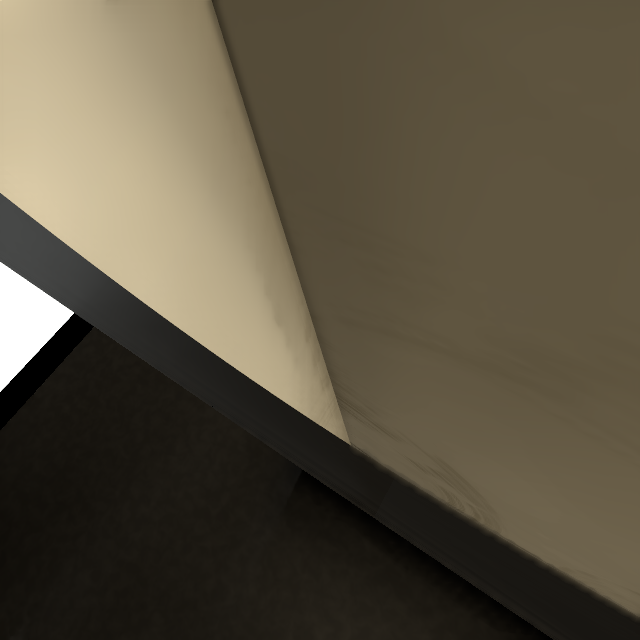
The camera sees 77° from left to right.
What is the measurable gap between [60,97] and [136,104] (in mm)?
36

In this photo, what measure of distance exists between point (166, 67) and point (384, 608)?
5.587 feet

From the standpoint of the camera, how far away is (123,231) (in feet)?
0.71

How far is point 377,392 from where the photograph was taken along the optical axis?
0.64m

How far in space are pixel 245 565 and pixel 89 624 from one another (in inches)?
24.45

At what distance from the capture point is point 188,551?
157.1cm

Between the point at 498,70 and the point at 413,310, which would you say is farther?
the point at 413,310

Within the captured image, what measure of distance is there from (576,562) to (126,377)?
6.136 ft

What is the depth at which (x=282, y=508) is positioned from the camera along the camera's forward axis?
1.60 m

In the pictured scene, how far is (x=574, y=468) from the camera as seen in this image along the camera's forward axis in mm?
440

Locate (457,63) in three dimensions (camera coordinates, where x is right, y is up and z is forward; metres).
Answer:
(0.055, 0.103, 0.160)

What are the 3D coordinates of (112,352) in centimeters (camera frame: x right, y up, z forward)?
(-105.4, -16.5, 201.8)

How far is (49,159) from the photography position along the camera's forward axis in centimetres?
16.9

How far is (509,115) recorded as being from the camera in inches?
6.51

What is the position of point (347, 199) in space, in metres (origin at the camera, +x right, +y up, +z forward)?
(0.019, 0.082, 0.272)

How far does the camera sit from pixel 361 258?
0.33 meters

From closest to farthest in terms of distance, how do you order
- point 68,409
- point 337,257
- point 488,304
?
point 488,304
point 337,257
point 68,409

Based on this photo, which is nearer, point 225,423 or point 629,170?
point 629,170

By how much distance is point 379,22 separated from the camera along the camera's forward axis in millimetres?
164

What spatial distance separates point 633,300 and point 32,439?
2311mm

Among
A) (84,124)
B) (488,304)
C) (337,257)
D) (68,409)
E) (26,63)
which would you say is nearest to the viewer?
(26,63)

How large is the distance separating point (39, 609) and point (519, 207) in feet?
7.05

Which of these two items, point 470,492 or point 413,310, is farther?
point 470,492
